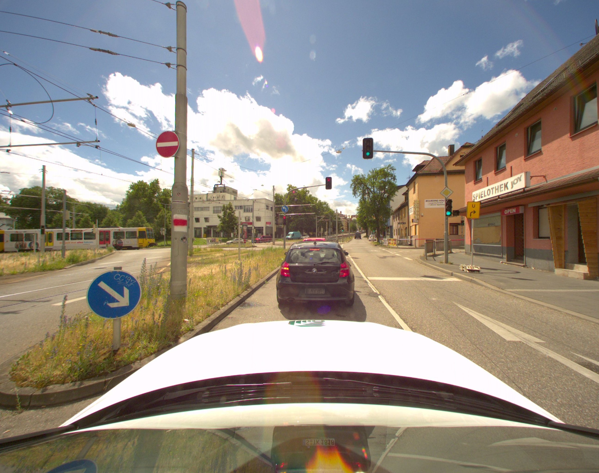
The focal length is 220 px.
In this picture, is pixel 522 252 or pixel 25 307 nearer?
pixel 25 307

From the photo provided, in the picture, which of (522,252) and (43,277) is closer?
(43,277)

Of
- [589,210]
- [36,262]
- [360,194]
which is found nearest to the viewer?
[589,210]

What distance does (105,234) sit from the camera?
33.6 metres

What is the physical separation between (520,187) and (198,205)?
79744mm

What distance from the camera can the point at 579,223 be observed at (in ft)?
23.2

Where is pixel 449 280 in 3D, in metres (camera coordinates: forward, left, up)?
(7.43, -4.83, -1.50)

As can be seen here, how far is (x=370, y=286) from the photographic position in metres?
6.82

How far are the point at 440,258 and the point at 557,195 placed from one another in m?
6.14

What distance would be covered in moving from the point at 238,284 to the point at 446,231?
87.4ft

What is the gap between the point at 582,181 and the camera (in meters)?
6.46

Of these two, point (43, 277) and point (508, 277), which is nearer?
point (508, 277)

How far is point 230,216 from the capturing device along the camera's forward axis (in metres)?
61.3

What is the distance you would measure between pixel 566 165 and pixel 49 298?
1661 centimetres

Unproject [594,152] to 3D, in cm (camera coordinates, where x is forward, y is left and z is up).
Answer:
(700, -908, 254)

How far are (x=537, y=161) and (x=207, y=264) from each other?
15328 millimetres

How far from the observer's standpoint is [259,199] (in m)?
69.5

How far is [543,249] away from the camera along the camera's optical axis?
29.1 feet

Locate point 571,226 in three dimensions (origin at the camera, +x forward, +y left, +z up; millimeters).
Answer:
(7888, -9417, 306)

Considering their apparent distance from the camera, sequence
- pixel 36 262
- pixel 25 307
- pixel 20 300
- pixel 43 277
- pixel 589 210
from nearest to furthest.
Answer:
1. pixel 25 307
2. pixel 20 300
3. pixel 589 210
4. pixel 43 277
5. pixel 36 262

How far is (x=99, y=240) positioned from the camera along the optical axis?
110 feet

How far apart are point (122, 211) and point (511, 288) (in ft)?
290

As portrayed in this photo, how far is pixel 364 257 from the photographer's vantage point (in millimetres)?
15398
